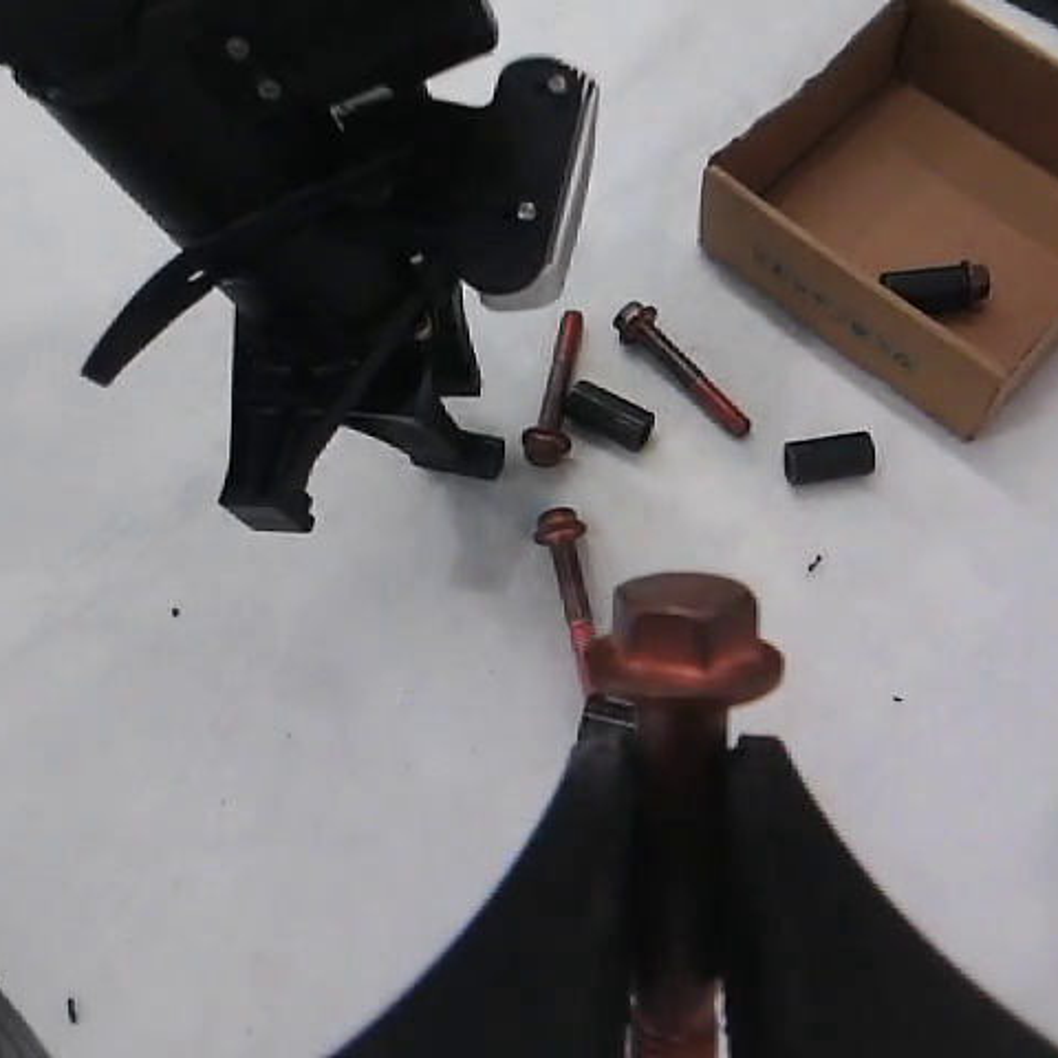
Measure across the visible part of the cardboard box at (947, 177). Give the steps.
Physical span ≈ 15.8 cm
Endpoints: (827, 341), (1039, 54)
Span in pixels = √((1039 − 827)² + (341 − 54)²) = 357 px
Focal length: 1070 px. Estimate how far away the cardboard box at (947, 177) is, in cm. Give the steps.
Distance = focal length × physical span ÷ span in pixels = 1070 × 15.8 ÷ 357 = 47.4 cm
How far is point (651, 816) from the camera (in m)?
0.09
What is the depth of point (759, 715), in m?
0.41
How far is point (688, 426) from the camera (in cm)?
45.2
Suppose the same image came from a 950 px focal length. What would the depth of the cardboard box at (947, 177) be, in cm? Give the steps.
Distance = focal length × physical span ÷ span in pixels = 950 × 15.8 ÷ 357 = 42.0 cm
